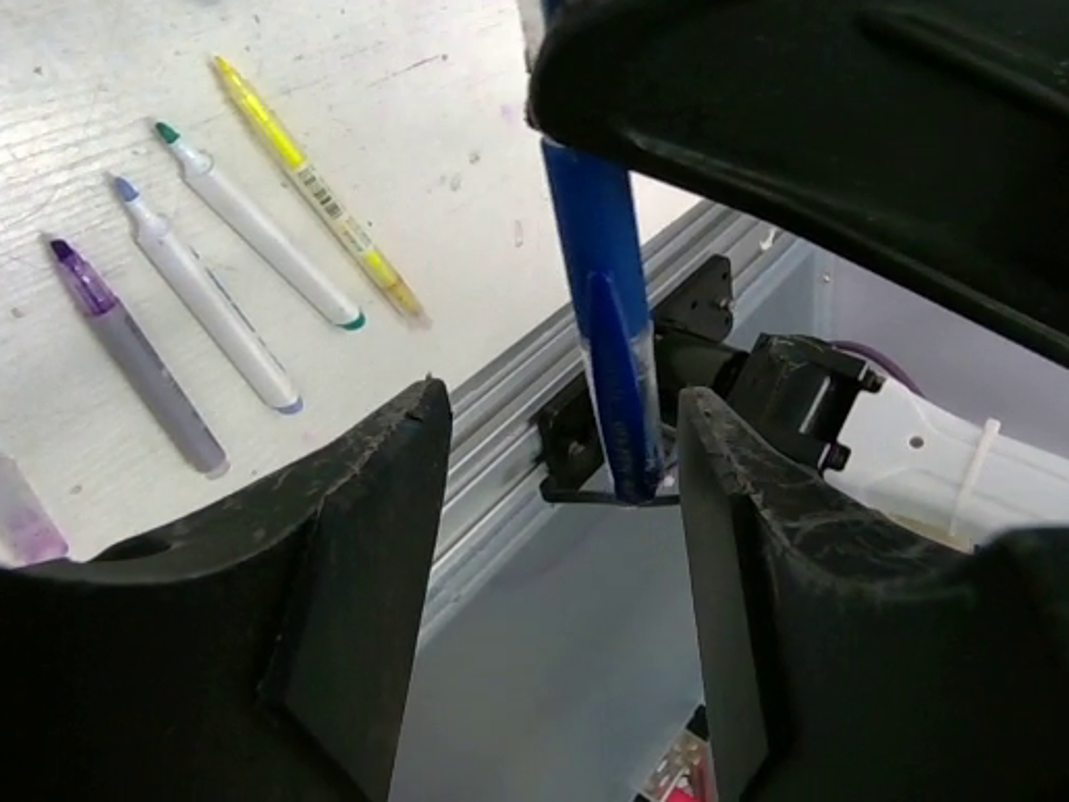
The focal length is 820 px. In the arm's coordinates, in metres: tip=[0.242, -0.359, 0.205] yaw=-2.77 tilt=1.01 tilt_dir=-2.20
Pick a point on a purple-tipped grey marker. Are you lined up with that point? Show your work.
Purple-tipped grey marker: at (115, 325)
Going straight down, the gripper lands at: (93, 222)
Error right in the picture ≈ -0.005 m, after correcting for the viewing angle (in raw pixels, the point is right of the landing spot)
Error up in the picture ≈ -0.031 m
Picture right, in the arm's axes = (cos(yaw), sin(yaw)) = (cos(-2.77), sin(-2.77)) = (-0.932, -0.363)
Picture up, in the arm's axes = (-sin(yaw), cos(yaw)) = (0.363, -0.932)
Move = error right * picture right + error up * picture up = -0.005 * (-0.932, -0.363) + (-0.031) * (0.363, -0.932) = (-0.007, 0.031) m
New position = tip + move = (0.242, -0.359) + (-0.007, 0.031) = (0.235, -0.328) m
Length of the move = sqrt((-0.007)^2 + 0.031^2) = 0.032 m
Lined up (within 0.02 m)? 0.032 >= 0.02, so no
